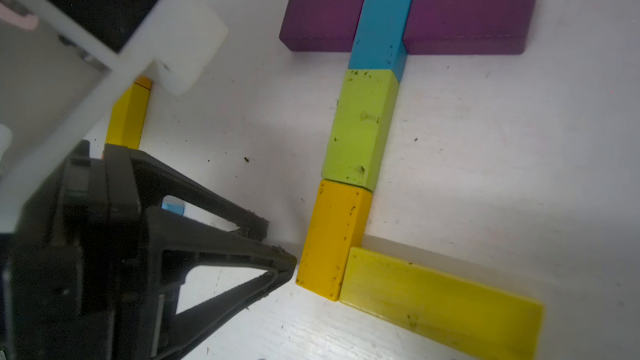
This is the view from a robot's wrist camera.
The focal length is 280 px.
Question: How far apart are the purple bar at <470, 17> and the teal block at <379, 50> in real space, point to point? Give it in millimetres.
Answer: roughly 47 millimetres

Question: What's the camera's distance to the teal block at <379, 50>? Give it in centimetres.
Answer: roughly 15.5 centimetres

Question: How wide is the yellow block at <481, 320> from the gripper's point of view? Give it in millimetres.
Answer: roughly 29 millimetres

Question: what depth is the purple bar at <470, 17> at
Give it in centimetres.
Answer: roughly 13.7 centimetres

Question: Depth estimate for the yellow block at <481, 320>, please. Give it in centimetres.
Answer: roughly 12.1 centimetres

